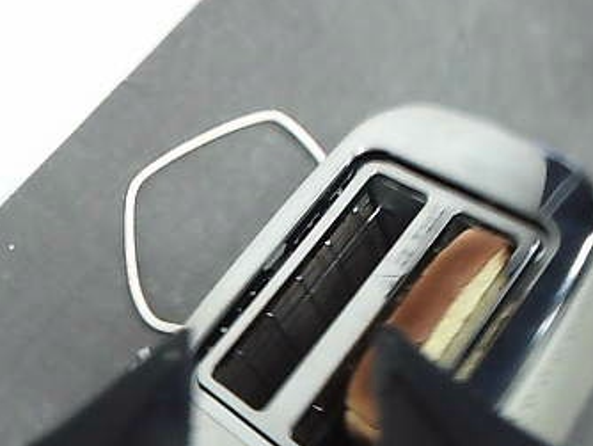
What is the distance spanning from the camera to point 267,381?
0.42m

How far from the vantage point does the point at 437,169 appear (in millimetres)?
427

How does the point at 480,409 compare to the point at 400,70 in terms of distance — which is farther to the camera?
the point at 400,70

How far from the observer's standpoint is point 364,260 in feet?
1.55

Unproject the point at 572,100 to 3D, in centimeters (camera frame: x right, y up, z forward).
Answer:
(22.1, 9.9, 64.8)

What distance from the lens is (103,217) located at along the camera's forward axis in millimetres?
726

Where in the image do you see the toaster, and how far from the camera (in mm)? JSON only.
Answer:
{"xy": [538, 299], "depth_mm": 371}

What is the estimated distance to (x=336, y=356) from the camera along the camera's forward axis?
388mm

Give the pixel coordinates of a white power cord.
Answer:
[130, 230]

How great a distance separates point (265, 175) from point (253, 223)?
0.05m

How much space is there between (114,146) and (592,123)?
0.43 m

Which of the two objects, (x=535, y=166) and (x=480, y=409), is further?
(x=535, y=166)

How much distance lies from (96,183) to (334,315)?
36.3 cm

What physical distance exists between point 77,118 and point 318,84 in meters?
0.24

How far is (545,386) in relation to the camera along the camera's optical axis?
1.307 ft

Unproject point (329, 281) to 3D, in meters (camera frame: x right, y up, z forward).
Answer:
(0.018, -0.033, 0.454)

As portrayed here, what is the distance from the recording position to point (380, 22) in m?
0.75

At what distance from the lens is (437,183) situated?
42.8 cm

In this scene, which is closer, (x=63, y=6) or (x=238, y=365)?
(x=238, y=365)
